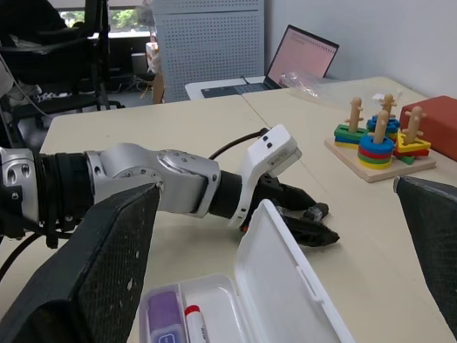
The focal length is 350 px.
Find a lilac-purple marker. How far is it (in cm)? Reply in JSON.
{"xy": [167, 334], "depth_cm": 27.7}
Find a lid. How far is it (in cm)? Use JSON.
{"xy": [297, 326], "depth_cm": 22.7}
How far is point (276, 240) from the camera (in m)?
0.256
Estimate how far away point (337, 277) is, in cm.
33.9
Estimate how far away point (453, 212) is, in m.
0.074
